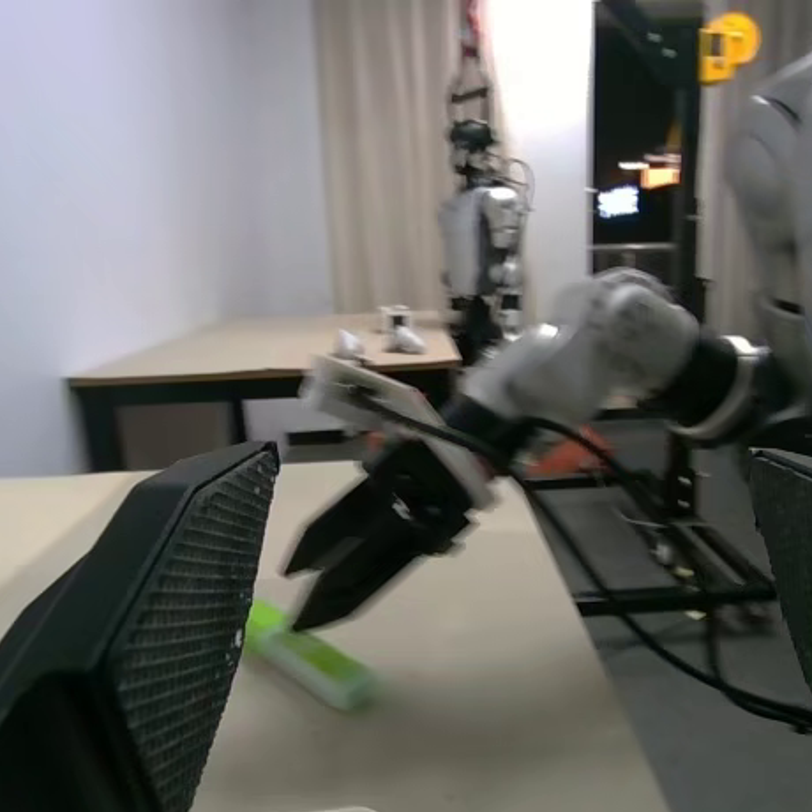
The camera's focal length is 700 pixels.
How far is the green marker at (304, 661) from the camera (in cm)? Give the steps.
Actual size ≈ 2.5 cm
Edges: (293, 680), (320, 639)
Size in the image = √((320 − 293)² + (680 − 639)²) = 49 px
Depth = focal length × actual size ÷ size in the image = 700 × 2.5 ÷ 49 = 35.7 cm
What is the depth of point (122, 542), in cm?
6.8
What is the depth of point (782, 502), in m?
0.095
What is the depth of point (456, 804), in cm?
28.8
